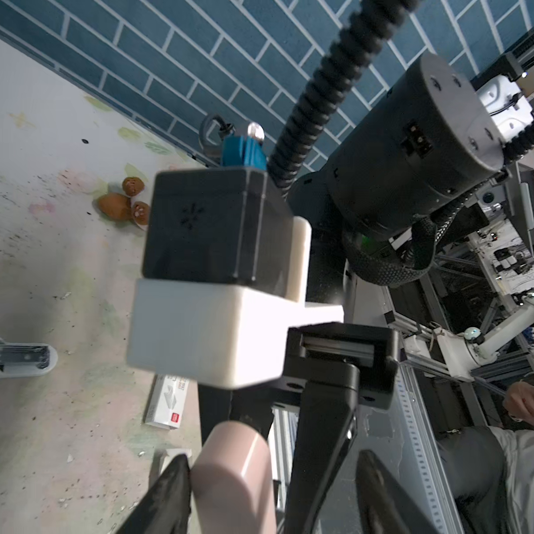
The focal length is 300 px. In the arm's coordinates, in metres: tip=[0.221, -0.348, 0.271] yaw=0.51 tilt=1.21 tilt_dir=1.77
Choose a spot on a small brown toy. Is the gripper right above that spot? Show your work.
Small brown toy: pixel (134, 186)
Where the gripper would land: (74, 507)
Gap right in the image ≈ -0.049 m, after correcting for the viewing angle (in raw pixels, the point is right of the landing spot)
Gap up in the image ≈ 0.334 m
Image right, in the arm's axes = (cos(yaw), sin(yaw)) = (cos(0.51), sin(0.51)) = (0.873, 0.488)
Image up, in the arm's axes = (-sin(yaw), cos(yaw)) = (-0.488, 0.873)
Move = gap right * image right + gap up * image up = -0.049 * (0.873, 0.488) + 0.334 * (-0.488, 0.873) = (-0.206, 0.268) m
Target = tip + move = (0.221, -0.348) + (-0.206, 0.268) = (0.015, -0.080) m
Distance to move = sqrt((-0.206)^2 + 0.268^2) = 0.338 m
Lined up (within 0.02 m)? 0.338 >= 0.02, so no
